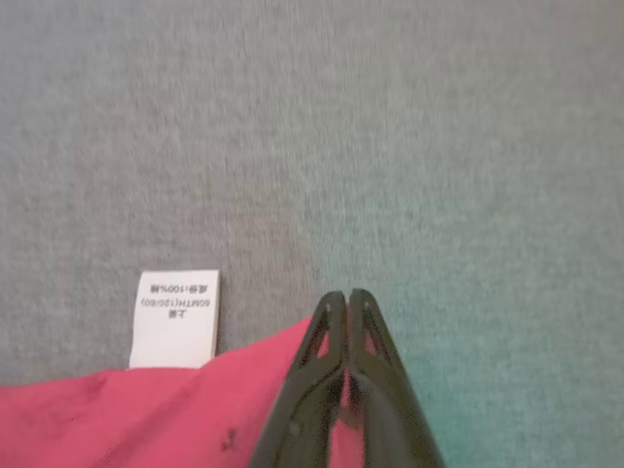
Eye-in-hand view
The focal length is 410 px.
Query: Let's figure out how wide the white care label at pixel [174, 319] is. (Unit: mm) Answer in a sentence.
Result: The real width of the white care label at pixel [174, 319] is roughly 28 mm.
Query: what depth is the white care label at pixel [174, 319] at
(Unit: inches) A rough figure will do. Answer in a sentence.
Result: The white care label at pixel [174, 319] lies at roughly 5 in from the camera.
